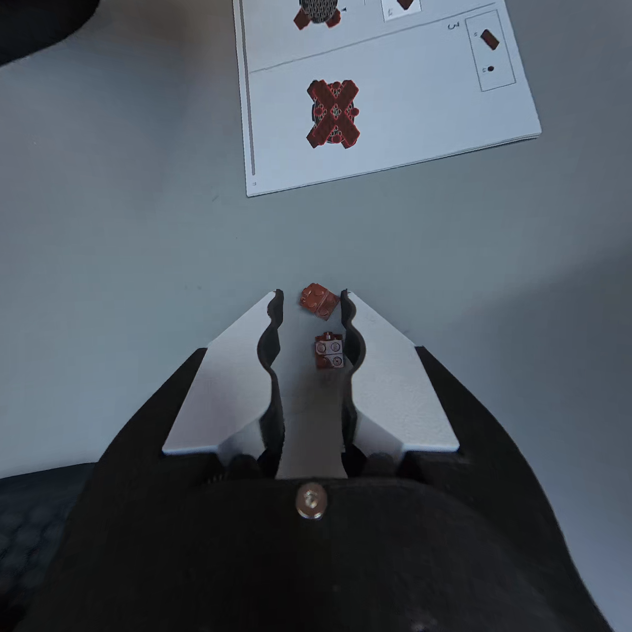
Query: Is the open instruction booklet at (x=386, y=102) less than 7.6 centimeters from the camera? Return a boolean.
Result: false
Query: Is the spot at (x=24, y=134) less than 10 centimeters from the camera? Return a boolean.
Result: false
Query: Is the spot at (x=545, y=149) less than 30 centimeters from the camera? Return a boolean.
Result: true
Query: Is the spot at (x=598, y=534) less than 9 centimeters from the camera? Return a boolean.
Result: false
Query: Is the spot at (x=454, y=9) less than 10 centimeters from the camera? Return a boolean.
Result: false
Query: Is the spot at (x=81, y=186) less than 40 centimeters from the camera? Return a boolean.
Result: true
